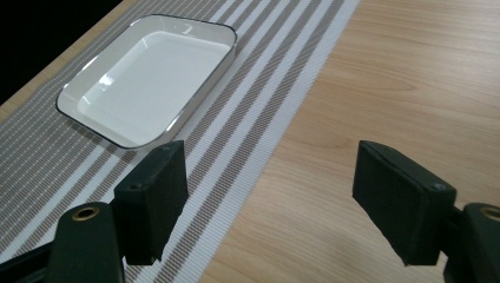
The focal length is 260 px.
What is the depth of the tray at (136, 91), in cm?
27.2
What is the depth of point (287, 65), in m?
0.227
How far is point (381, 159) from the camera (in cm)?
8.3
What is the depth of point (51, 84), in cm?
30.4
